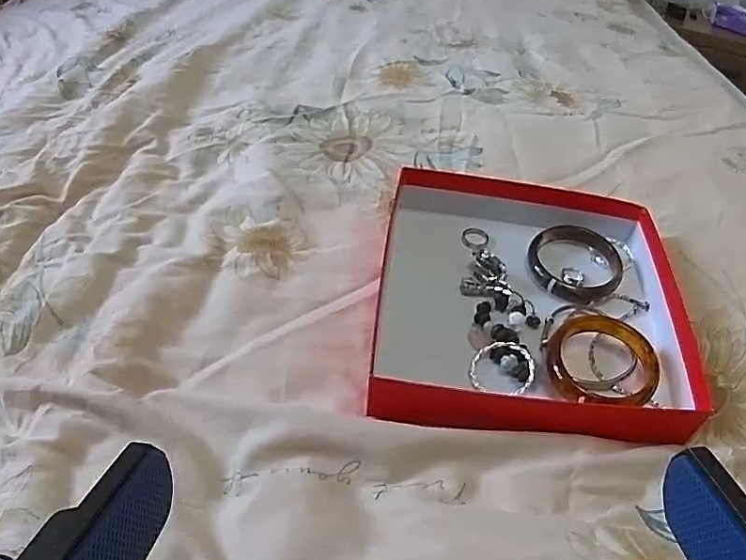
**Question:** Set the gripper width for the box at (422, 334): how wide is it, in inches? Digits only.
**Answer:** 8.5

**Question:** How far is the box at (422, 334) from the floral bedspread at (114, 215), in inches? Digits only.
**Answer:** 11.5

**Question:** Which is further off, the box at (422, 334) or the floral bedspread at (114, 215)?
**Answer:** floral bedspread

